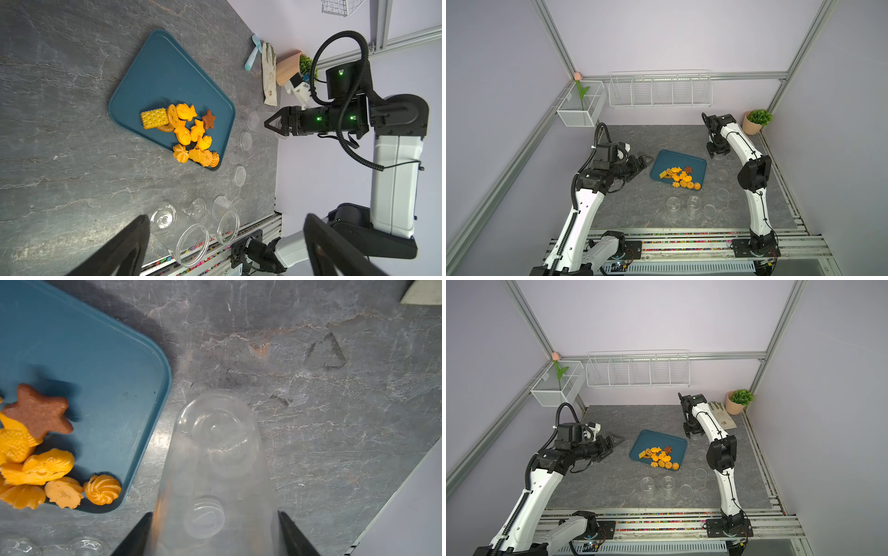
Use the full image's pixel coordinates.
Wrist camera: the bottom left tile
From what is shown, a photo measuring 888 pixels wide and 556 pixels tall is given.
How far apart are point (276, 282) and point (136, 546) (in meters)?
0.205

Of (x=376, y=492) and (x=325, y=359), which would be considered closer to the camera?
(x=325, y=359)

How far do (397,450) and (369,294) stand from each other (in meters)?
0.220

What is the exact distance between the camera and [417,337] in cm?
21.0

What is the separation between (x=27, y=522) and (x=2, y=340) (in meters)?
0.226

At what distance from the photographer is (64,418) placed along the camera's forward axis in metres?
0.171

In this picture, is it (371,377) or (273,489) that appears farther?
(273,489)

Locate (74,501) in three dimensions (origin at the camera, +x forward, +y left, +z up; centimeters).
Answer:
(20.4, 17.3, -9.1)

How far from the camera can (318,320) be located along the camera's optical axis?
186mm

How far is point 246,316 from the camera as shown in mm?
173

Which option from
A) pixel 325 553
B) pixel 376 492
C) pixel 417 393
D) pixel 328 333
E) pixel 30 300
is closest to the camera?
pixel 30 300

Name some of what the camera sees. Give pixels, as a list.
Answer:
- clear jar (215, 446)

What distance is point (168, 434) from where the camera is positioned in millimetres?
210

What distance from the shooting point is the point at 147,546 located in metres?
0.082

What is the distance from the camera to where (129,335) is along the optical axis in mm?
160

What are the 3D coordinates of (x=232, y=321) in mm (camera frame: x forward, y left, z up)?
(173, -10, 84)

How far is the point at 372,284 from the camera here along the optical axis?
0.180 m

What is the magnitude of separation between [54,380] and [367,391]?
34.2cm
